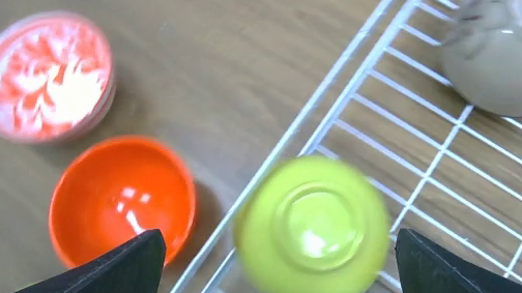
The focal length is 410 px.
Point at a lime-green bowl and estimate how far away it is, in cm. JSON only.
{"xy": [311, 230], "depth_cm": 23.6}
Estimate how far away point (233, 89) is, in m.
0.39
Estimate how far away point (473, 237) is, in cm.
33.7
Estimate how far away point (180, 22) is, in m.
0.41
